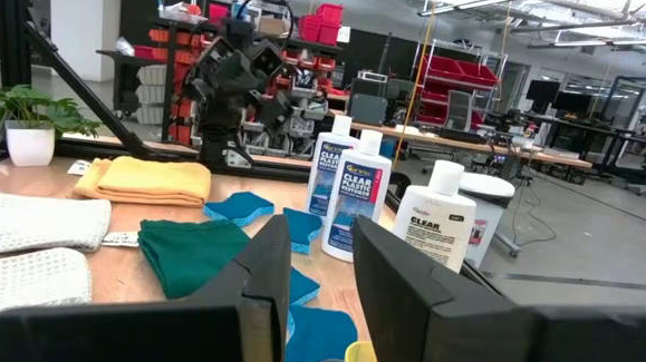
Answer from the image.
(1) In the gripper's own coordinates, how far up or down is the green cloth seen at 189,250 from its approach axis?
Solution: down 17.6 cm
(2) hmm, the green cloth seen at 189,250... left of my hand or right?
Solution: left
